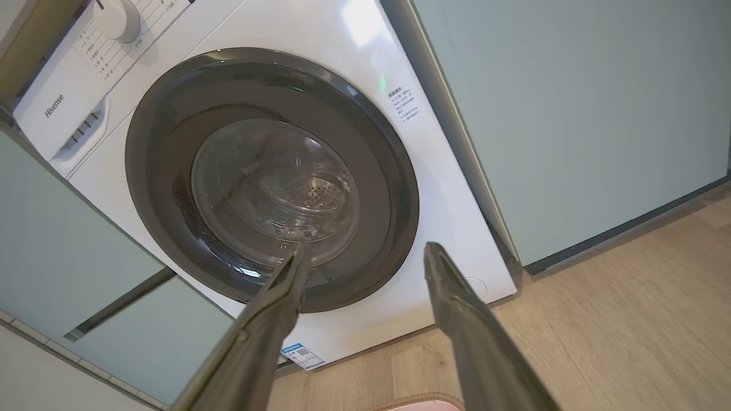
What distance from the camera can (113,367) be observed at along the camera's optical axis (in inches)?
31.97

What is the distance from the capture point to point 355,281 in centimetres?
56.2

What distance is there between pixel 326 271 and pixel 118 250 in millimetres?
445

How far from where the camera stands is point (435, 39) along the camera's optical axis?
1.317 ft

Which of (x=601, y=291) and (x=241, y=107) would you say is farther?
(x=601, y=291)

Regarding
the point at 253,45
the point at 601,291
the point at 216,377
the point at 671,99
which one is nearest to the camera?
the point at 216,377

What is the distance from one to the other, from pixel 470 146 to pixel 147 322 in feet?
2.82

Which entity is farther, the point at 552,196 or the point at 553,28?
the point at 552,196

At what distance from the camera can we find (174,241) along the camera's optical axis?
1.728 feet

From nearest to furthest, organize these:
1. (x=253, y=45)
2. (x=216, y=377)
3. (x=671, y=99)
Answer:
(x=216, y=377) < (x=253, y=45) < (x=671, y=99)

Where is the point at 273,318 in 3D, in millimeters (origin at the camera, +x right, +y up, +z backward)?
(-26, -33, -80)

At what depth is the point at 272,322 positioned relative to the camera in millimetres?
79

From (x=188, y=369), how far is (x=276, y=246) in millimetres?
563

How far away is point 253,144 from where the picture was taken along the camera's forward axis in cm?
47.4

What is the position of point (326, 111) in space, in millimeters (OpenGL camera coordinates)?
(-53, 138, -413)

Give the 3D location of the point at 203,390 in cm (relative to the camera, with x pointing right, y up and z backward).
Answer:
(-3.5, -4.1, -6.0)

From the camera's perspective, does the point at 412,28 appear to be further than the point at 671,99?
No

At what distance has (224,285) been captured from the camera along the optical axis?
1.890ft

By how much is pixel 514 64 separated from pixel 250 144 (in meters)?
0.44

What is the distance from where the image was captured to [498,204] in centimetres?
53.2

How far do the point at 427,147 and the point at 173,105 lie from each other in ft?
1.30

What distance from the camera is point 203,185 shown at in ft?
1.66

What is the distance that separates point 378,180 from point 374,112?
11.0 centimetres
